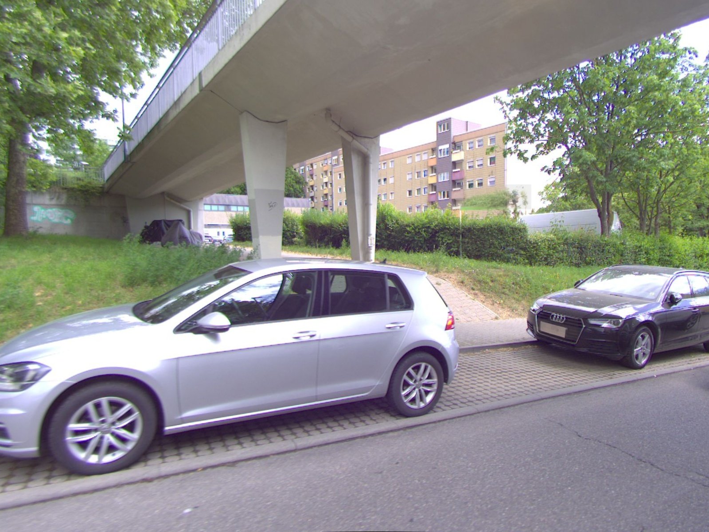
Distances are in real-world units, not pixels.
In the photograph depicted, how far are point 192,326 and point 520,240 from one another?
41.8 feet

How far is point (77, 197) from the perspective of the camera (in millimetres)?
26350

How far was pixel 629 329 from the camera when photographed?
6171 mm

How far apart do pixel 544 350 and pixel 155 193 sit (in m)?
25.7

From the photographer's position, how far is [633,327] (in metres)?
6.31

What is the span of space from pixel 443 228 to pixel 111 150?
17.6m

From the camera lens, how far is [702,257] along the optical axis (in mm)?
22169

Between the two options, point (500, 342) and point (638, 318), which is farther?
point (500, 342)

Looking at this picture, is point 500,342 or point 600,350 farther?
point 500,342

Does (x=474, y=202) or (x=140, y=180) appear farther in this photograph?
(x=140, y=180)

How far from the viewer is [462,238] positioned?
14.7 meters

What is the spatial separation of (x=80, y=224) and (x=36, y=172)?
3424 millimetres

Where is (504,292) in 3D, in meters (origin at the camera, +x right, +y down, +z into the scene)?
(3.95, 0.67, 11.22)

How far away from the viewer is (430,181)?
68.0 meters

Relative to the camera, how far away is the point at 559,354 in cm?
684

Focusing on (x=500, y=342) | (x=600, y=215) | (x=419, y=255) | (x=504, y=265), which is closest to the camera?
(x=500, y=342)

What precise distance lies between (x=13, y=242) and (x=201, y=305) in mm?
11740

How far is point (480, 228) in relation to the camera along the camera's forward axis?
46.7 feet

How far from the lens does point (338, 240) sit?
20487 millimetres

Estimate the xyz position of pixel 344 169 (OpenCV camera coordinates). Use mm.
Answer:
(-254, -2648, 12562)

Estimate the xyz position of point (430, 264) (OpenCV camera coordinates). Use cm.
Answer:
(223, -4, 1259)

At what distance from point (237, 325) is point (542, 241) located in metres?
12.9

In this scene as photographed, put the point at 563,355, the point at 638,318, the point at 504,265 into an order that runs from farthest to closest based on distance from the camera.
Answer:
the point at 504,265, the point at 563,355, the point at 638,318
